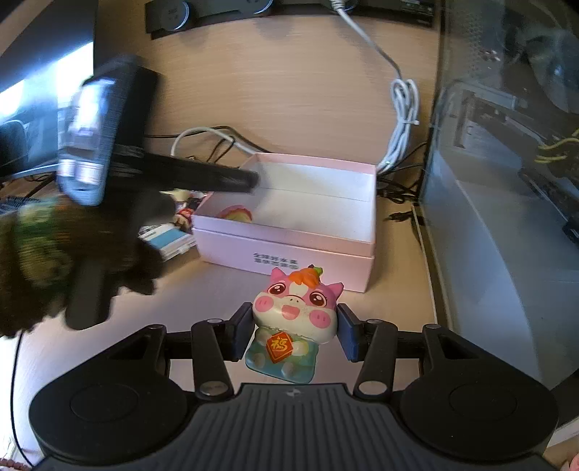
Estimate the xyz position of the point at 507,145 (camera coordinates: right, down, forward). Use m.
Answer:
(0.150, -0.071, 0.140)

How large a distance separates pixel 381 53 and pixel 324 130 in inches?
6.77

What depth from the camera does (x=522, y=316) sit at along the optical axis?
0.356ft

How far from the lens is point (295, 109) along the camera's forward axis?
416 millimetres

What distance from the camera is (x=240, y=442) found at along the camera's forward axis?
0.041 metres

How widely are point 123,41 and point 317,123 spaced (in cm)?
45.2

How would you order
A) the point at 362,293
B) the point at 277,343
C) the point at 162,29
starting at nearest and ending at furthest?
the point at 277,343, the point at 362,293, the point at 162,29

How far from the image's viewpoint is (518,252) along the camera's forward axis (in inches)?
4.89

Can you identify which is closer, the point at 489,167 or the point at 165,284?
the point at 489,167

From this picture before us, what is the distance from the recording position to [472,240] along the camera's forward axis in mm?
195

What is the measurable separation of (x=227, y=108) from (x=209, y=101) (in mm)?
40

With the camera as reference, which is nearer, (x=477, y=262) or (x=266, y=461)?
(x=266, y=461)

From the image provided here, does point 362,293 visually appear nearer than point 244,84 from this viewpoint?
Yes

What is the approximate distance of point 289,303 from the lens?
11.8 cm

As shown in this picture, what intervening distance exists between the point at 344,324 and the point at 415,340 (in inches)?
1.24

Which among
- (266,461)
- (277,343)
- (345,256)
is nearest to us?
(266,461)

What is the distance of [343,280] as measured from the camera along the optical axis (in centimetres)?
27.9

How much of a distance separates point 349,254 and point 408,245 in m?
0.142

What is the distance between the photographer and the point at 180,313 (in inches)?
10.86

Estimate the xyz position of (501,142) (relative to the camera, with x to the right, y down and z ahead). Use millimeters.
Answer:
(152, -77, 148)

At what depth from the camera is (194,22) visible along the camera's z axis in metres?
0.329

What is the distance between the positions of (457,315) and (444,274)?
0.059 m

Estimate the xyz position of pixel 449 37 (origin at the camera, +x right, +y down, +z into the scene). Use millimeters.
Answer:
(182, -245, 212)
